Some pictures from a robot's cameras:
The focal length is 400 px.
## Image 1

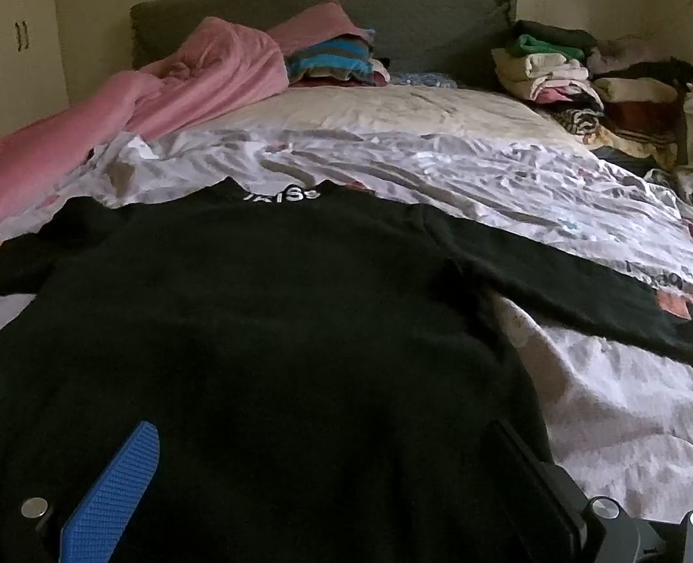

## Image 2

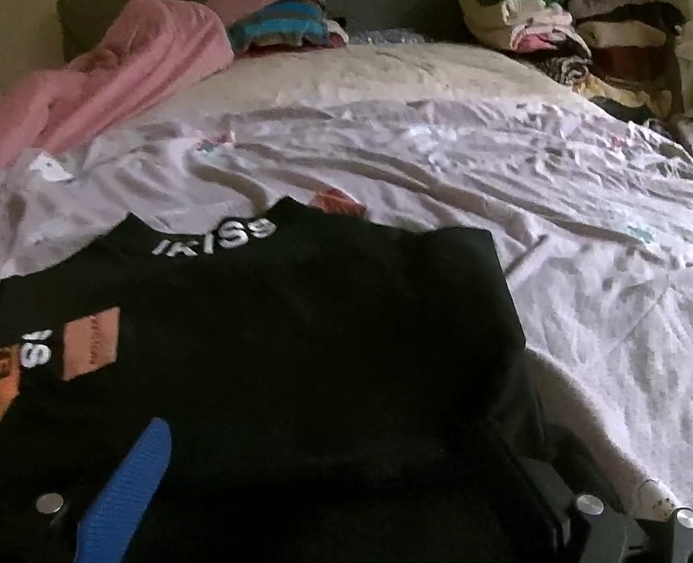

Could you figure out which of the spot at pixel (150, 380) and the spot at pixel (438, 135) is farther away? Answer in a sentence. The spot at pixel (438, 135) lies farther out.
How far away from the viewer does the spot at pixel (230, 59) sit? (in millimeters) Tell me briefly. Somewhere near 1187 millimetres.
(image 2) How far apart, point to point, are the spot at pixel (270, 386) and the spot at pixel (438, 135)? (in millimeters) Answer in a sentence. My estimate is 390 millimetres.
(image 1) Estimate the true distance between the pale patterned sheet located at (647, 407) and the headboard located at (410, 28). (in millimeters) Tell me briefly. Straight line: 2074 millimetres.
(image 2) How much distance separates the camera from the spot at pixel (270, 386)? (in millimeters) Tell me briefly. About 178 millimetres.
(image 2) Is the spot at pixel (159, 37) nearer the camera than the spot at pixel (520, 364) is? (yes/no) No
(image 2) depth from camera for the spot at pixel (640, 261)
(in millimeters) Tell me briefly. About 259 millimetres.
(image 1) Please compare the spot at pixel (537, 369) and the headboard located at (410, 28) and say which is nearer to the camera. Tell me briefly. the spot at pixel (537, 369)
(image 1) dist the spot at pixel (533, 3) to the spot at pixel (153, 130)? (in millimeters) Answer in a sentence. My estimate is 2195 millimetres.
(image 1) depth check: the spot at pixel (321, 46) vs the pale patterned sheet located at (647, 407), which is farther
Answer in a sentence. It's the spot at pixel (321, 46).
